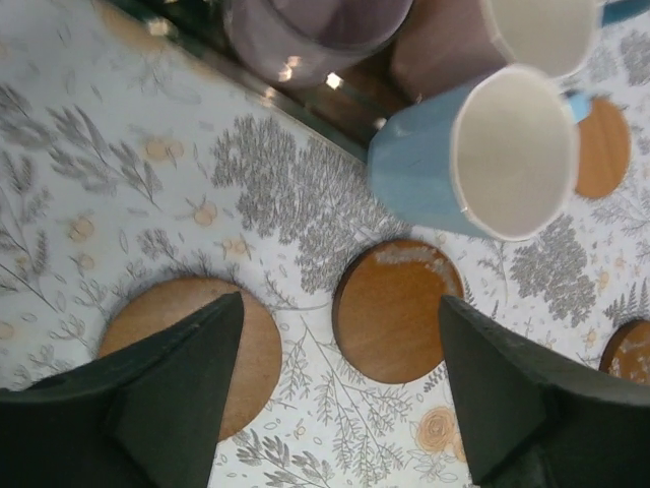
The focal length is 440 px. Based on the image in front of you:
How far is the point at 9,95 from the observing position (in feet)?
0.774

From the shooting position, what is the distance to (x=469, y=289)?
357 millimetres

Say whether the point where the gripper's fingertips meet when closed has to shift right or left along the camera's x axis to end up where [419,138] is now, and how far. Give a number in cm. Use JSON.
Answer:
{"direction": "right", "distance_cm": 4.3}

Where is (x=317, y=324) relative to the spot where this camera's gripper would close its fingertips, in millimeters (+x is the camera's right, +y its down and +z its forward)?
(-10, 37, 162)

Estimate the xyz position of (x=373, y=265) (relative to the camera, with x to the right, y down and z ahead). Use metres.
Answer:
(0.035, 0.016, 0.309)

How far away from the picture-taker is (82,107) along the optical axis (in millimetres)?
248

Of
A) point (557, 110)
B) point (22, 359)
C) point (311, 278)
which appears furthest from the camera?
point (311, 278)

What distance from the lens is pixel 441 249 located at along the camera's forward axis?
1.127 ft

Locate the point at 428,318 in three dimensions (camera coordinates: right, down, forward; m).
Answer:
(0.079, 0.057, 0.330)

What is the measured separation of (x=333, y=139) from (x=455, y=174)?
4.92 inches

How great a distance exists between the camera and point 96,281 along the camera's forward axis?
0.258 m

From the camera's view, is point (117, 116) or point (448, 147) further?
point (117, 116)

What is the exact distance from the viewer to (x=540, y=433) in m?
0.065

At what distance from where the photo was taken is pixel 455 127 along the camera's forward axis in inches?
7.52

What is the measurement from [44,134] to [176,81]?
0.077 meters

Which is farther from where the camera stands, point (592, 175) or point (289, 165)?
point (592, 175)

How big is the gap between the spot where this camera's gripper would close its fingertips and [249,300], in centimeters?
14.7

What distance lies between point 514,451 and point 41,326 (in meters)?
0.260

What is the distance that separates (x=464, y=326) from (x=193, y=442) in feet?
0.227

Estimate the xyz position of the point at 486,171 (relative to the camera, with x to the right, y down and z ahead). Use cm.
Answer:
(9.9, -4.4, 26.3)

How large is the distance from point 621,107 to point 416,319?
0.297 m

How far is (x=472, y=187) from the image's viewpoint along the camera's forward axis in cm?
26.7

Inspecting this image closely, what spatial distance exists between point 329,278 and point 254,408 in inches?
3.94

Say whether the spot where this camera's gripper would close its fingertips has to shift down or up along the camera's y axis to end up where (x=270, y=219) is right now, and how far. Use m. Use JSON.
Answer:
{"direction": "up", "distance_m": 0.037}

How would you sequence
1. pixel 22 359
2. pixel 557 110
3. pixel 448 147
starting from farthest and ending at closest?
pixel 22 359
pixel 557 110
pixel 448 147

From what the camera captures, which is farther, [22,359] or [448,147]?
[22,359]

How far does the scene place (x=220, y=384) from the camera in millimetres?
116
